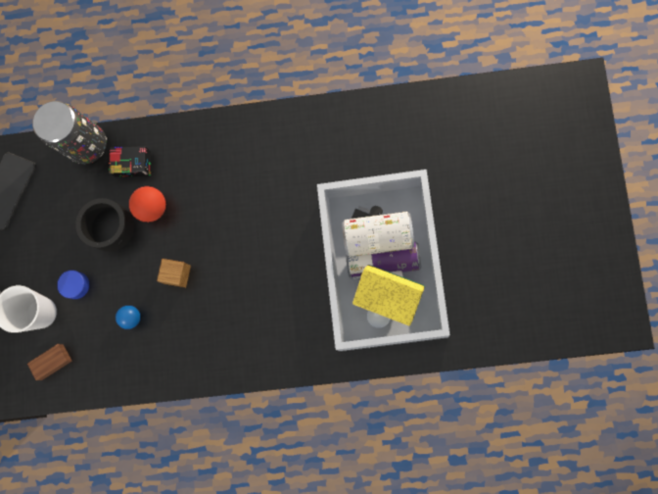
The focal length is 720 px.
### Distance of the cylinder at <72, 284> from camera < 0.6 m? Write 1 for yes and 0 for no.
0

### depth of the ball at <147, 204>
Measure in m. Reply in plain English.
The ball at <147, 204> sits about 1.36 m away.

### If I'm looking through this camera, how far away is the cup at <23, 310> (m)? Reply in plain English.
1.40 m from the camera.

